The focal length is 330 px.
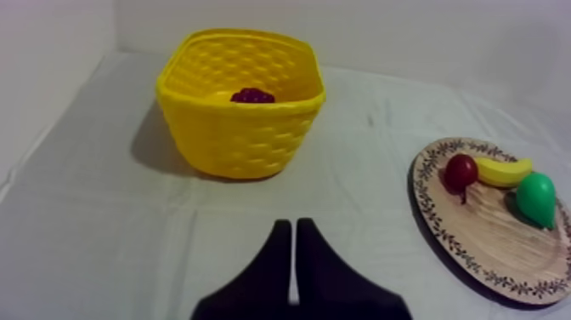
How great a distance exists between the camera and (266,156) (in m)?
0.372

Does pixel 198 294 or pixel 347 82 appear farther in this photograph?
pixel 347 82

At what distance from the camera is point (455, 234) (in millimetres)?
364

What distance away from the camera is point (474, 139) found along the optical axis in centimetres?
53.0

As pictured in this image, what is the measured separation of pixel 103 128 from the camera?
44.6 centimetres

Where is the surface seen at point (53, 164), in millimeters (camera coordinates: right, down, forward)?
(-324, 3, 375)

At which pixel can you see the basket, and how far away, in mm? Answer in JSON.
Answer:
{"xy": [240, 128], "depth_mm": 333}

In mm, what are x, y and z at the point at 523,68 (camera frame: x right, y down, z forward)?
(636, -251, 681)

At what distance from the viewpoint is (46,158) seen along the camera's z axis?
0.381 metres

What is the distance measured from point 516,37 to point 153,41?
874 mm

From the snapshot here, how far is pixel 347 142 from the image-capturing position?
490mm

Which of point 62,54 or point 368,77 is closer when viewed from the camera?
point 62,54

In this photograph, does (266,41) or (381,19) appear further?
(381,19)

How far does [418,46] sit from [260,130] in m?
0.513

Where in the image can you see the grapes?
(252, 95)

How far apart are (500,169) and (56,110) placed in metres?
0.732

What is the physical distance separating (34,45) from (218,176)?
0.355m

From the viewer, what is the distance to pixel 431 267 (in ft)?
1.096

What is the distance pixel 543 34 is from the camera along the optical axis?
2.024 ft
